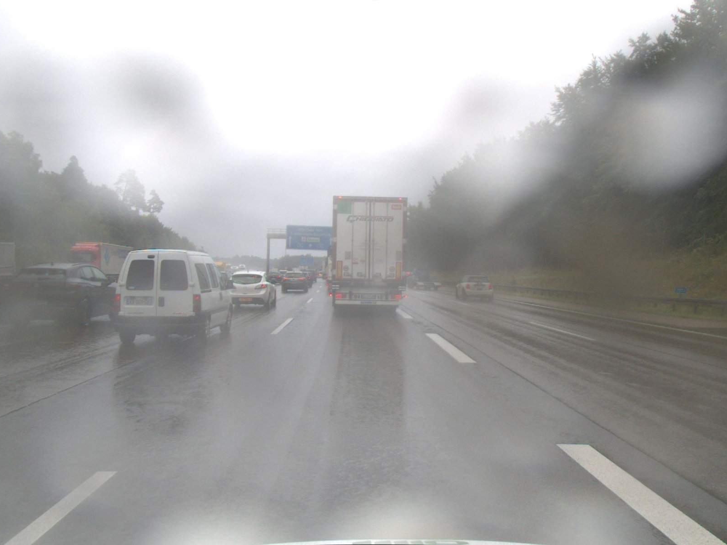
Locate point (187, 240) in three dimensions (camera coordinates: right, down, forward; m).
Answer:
(-3.48, -0.60, 14.57)

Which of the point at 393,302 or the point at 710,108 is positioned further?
the point at 710,108

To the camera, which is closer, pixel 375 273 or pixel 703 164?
pixel 375 273

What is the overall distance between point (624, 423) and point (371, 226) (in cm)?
1825

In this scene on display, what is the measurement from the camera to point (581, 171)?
241 ft

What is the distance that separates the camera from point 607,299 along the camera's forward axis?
42632 millimetres

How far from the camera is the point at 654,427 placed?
7.37 metres

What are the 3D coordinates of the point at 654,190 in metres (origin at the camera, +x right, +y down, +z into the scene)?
(19.97, -5.39, 50.15)

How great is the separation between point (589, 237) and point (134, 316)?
2384 inches

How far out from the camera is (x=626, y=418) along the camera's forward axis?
778cm

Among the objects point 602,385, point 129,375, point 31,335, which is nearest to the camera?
point 602,385

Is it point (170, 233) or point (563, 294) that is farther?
point (563, 294)

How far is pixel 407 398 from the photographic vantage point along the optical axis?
999 inches

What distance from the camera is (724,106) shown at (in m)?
38.0

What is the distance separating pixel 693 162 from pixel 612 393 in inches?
1602

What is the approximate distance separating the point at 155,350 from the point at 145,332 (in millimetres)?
396

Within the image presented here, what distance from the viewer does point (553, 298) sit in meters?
49.6

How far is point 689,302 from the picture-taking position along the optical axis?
32.9 meters

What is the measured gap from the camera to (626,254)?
55.7m

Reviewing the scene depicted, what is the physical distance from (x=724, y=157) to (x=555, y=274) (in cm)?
2094

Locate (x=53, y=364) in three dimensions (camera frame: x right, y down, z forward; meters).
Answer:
(-7.52, 2.13, 17.89)

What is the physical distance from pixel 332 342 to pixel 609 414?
17.9 meters

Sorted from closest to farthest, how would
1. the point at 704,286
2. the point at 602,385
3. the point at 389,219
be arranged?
the point at 602,385
the point at 389,219
the point at 704,286
